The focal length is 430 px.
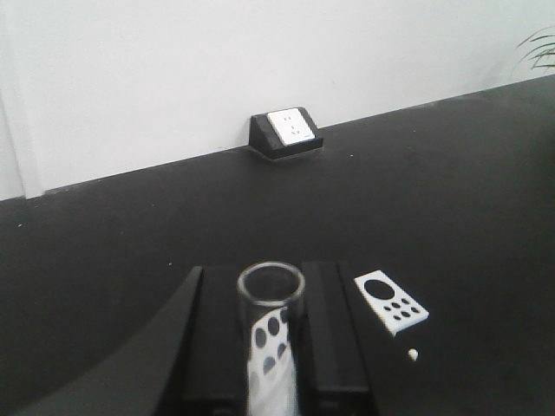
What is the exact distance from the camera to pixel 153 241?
24.90 inches

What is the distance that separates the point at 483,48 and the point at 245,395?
60.83 inches

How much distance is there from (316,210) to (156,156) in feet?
1.070

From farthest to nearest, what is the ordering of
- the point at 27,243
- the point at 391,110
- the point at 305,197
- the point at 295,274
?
the point at 391,110 → the point at 305,197 → the point at 27,243 → the point at 295,274

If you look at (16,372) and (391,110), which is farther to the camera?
(391,110)

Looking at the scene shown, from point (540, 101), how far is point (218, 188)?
122.8 centimetres

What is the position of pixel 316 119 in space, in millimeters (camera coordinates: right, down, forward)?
(120, -174, 1050)

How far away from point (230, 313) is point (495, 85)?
170.0 cm

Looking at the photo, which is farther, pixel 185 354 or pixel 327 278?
pixel 327 278

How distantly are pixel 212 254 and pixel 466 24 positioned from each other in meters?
1.082

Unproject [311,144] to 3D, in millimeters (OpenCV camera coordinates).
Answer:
(96, -101, 942)

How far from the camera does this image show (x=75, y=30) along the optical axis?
0.645m

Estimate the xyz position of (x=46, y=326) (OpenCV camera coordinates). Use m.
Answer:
(-0.249, 0.153, 0.484)

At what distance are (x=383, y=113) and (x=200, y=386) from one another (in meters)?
1.196

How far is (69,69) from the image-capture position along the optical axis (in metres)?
0.664

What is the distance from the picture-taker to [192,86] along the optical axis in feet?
2.638

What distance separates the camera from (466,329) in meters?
0.532

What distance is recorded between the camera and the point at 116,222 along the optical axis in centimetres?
66.5

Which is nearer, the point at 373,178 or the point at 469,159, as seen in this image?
the point at 373,178

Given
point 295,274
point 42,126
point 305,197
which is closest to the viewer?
point 295,274

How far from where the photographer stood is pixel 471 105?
133.2 centimetres

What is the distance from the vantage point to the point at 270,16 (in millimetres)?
840

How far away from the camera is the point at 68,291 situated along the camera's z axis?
1.747 feet
